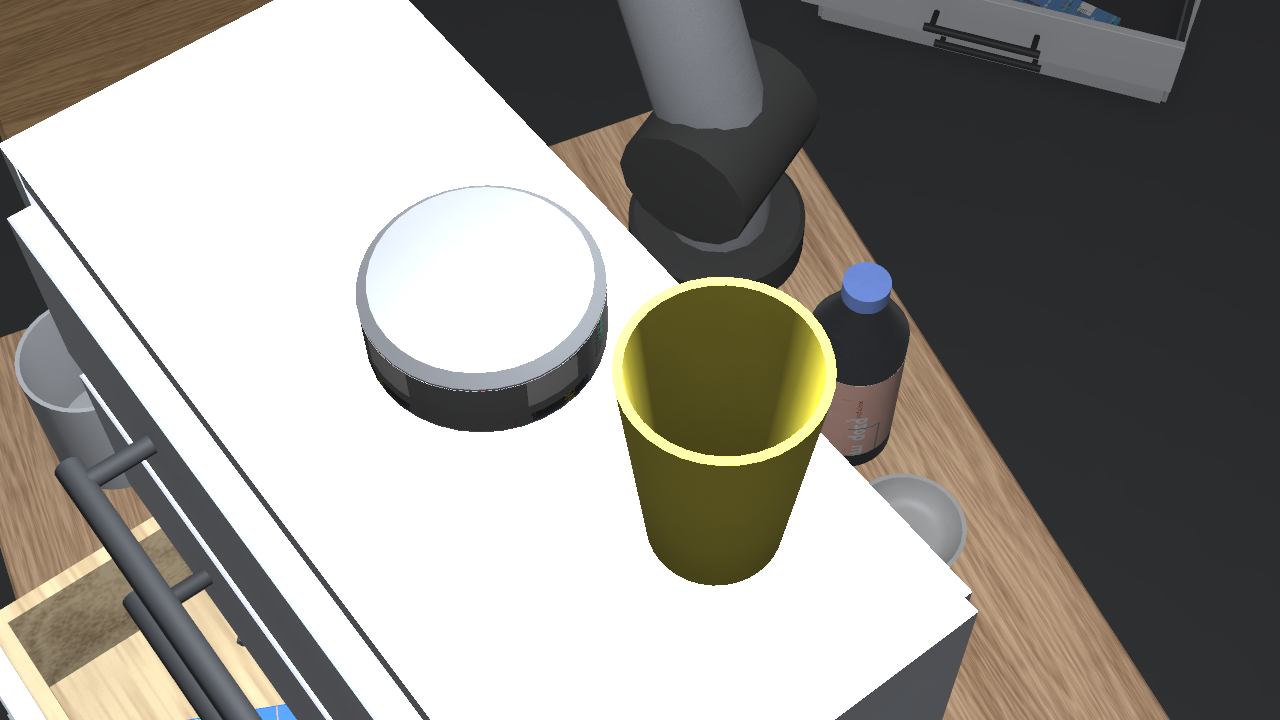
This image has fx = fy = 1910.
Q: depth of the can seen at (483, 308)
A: 2.1 ft
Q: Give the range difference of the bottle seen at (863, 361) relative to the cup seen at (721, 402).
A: 1.9 ft
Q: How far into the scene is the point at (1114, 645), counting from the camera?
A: 4.0 ft
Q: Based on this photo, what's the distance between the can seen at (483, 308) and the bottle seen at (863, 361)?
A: 1.9 ft
